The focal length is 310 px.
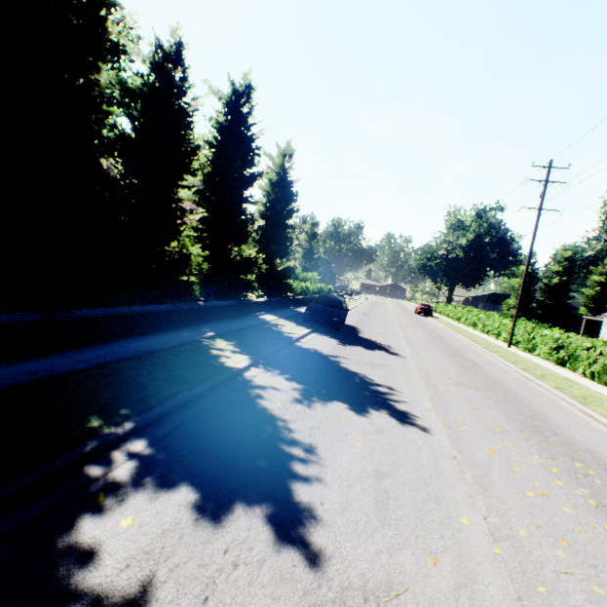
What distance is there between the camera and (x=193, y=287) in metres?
11.5

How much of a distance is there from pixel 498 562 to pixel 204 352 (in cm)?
676

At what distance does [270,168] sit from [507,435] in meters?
20.1

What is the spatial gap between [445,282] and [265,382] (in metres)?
70.2

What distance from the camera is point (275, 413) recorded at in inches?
213

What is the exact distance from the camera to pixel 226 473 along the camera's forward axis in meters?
3.65

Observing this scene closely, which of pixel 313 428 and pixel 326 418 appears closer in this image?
pixel 313 428

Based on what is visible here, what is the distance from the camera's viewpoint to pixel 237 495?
10.9 ft

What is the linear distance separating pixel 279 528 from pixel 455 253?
75.2 m

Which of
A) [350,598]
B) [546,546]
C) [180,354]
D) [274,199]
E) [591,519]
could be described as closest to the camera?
[350,598]

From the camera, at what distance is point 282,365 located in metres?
8.29

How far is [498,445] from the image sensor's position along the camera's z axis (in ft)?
18.2

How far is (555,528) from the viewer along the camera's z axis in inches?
142

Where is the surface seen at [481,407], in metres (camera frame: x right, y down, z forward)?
(4.33, 2.53, 7.53)

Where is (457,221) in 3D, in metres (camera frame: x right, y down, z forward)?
(34.18, -18.15, 69.19)

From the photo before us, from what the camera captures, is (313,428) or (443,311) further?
(443,311)

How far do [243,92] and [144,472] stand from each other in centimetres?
1580

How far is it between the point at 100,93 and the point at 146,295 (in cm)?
586

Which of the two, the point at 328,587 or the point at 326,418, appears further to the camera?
the point at 326,418

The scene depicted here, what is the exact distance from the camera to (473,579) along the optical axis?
9.03ft

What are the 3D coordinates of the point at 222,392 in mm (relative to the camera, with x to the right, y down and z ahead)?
(-1547, 1698, 5959)

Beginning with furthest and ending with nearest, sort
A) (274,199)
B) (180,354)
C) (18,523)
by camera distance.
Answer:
(274,199) > (180,354) > (18,523)

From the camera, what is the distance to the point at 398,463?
4443mm
